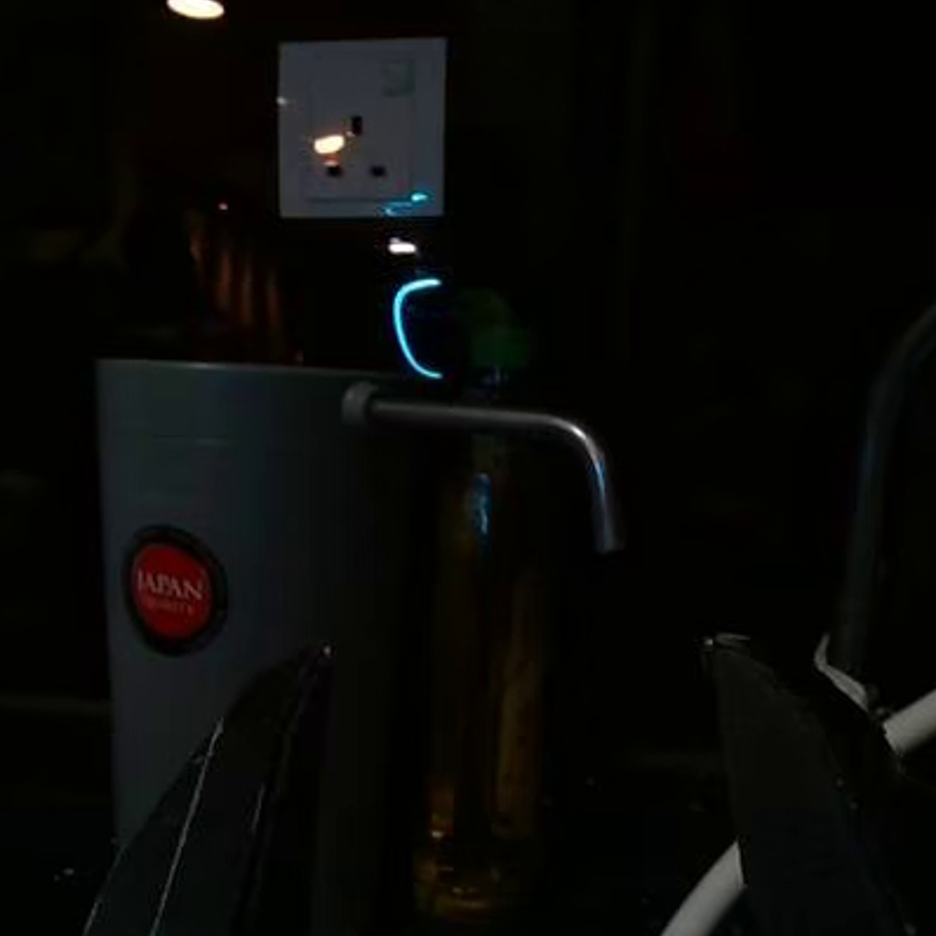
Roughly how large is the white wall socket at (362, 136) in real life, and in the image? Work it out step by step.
Actual size: about 8.1 cm
Opposite edges: (362, 41), (362, 217)
Size in pixels = 217 - 41 = 176 px
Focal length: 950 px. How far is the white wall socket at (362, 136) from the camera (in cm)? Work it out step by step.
Depth = focal length * actual size / size in pixels = 950 * 8.1 / 176 = 43.7 cm
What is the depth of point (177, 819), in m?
0.075
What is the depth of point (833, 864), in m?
0.077
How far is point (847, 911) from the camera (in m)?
0.074
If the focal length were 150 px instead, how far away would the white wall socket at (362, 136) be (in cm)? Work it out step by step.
Depth = focal length * actual size / size in pixels = 150 * 8.1 / 176 = 6.9 cm
